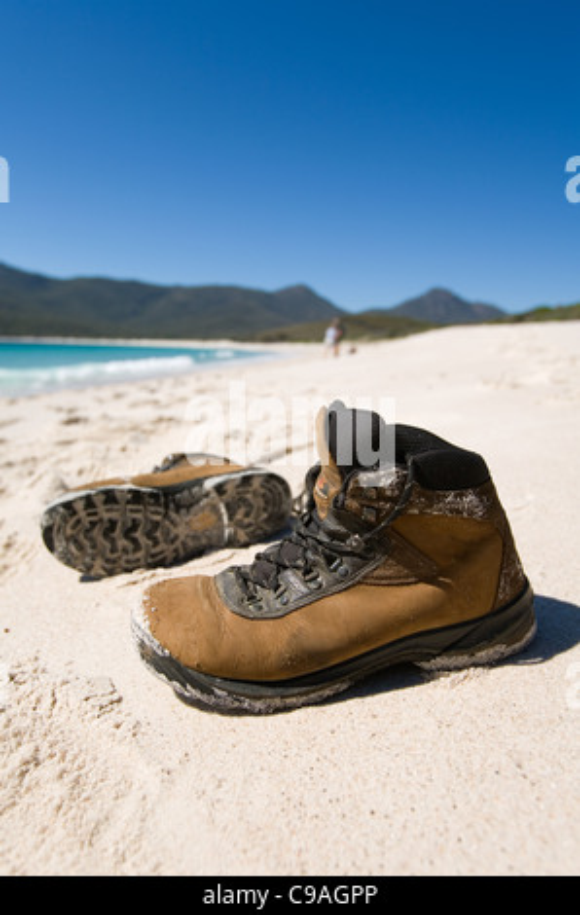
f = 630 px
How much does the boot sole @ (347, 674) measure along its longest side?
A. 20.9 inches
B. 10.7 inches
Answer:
B
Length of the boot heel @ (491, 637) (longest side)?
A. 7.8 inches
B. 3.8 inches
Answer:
B
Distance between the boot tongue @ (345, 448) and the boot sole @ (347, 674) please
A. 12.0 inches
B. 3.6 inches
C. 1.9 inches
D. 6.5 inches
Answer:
D
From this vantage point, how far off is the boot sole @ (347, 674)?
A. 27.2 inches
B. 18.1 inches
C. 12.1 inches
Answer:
B
